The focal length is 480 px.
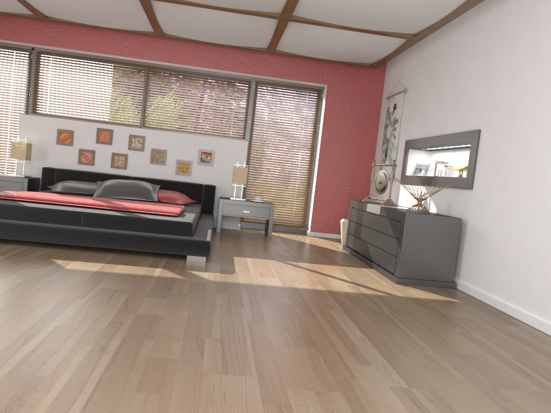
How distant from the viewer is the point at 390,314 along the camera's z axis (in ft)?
9.95

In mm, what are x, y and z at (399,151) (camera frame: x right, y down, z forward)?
(1510, -665, 5809)

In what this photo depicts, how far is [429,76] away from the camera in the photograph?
5169 millimetres

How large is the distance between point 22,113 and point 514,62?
5797 millimetres

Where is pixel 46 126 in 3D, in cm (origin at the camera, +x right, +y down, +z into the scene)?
(-291, -102, 607)

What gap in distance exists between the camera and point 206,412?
1565mm

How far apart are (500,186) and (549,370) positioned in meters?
1.68

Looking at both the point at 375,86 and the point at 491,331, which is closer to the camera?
the point at 491,331

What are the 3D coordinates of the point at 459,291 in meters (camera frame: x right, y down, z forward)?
(1.55, 0.71, 4.02)

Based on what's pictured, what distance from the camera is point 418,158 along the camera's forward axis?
5.54 metres

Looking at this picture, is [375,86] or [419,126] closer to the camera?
[419,126]

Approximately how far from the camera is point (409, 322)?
9.51ft

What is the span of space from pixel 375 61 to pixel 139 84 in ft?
10.3

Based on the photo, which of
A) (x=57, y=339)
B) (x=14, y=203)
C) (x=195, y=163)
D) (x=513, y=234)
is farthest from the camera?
(x=195, y=163)

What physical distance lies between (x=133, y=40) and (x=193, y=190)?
211 cm

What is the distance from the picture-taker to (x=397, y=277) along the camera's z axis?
4037 mm

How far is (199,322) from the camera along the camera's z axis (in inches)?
96.8

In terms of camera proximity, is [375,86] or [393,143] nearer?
[393,143]

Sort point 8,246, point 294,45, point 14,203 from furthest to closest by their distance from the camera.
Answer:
1. point 294,45
2. point 14,203
3. point 8,246

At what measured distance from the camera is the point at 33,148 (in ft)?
19.9

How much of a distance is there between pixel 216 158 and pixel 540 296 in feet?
14.1

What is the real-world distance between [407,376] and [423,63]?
4200 mm

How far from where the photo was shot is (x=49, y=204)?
4.25 metres
